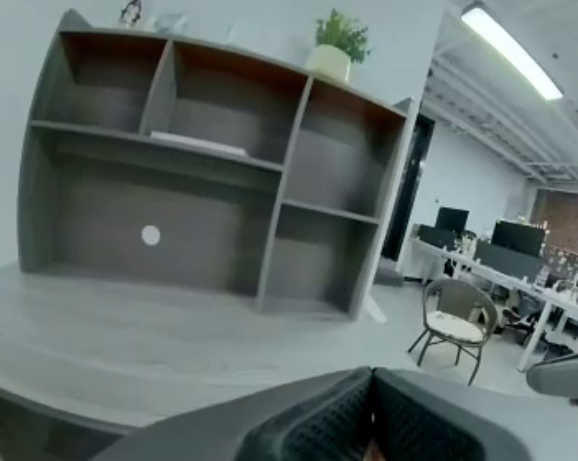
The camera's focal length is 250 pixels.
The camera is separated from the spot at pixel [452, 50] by 1.8 m.
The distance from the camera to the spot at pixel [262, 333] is 0.5 m.
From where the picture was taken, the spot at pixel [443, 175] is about 3.3 m away.
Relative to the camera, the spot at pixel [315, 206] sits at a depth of 0.5 m.
